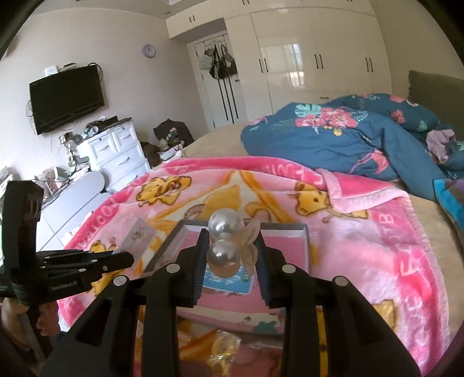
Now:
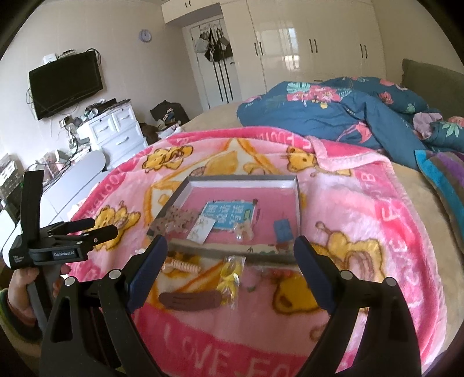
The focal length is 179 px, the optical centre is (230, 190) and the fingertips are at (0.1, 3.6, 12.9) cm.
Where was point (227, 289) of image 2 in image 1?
[218, 365]
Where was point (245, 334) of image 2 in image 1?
out of view
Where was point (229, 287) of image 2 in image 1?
[221, 364]
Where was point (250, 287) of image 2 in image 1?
[245, 363]
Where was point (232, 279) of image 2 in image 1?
[224, 357]
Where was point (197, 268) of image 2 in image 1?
[187, 336]
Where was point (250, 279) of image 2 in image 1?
[245, 356]
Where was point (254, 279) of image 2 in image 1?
[249, 356]
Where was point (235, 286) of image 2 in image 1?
[227, 363]
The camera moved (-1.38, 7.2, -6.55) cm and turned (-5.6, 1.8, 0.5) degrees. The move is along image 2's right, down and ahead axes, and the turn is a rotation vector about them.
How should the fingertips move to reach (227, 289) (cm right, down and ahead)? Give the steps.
Same point in image 1: (218, 365)
Lens distortion: too large to triangulate
Estimated depth ~ 23.9 cm
Right of the camera ~ -0.5 cm
Down from the camera ~ 14.8 cm
Offset = (right, down, depth) - fingertips = (-0.5, 14.8, 23.9) - (0.1, 3.6, 12.9) = (-0.6, 11.2, 11.0) cm
Would closing now pinch that exact spot? no
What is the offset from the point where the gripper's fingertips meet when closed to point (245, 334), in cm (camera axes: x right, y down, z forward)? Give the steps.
Same point in image 1: out of view, so can't triangulate
Estimated depth ~ 19.0 cm
Right of the camera ~ 2.0 cm
Down from the camera ~ 20.3 cm
Offset = (right, down, depth) - fingertips = (2.0, 20.3, 19.0) - (0.1, 3.6, 12.9) = (1.9, 16.7, 6.1) cm
Would closing now pinch that exact spot? no
